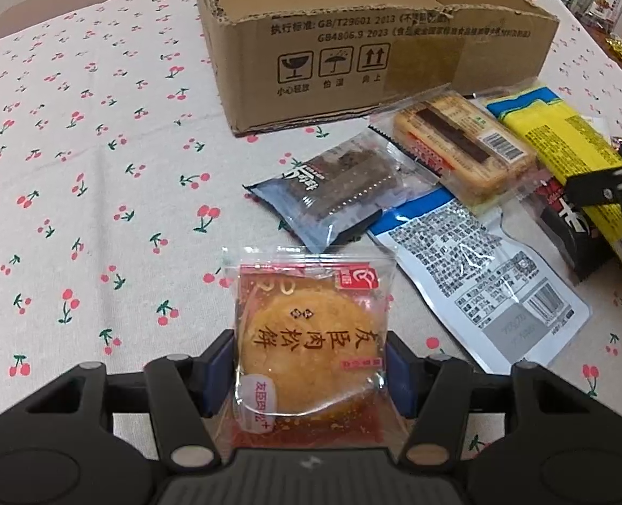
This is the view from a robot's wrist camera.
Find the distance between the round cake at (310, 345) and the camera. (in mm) 139 mm
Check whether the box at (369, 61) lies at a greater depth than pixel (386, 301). Yes
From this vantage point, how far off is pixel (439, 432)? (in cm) 6.7 cm
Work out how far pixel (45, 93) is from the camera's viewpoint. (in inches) 10.3 in
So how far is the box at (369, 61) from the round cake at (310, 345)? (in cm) 16.7 cm
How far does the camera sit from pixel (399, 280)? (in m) 0.187 m
